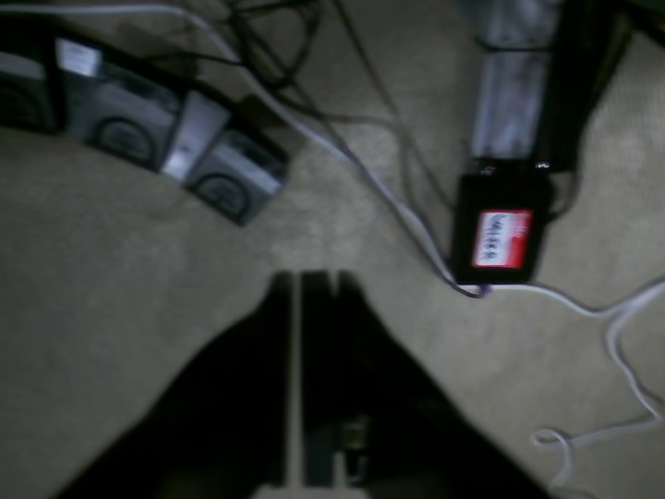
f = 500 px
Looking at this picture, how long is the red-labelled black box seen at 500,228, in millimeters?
~144 mm.
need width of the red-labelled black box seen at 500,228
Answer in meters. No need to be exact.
~0.10 m.
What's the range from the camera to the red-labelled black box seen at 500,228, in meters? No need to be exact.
~0.57 m.
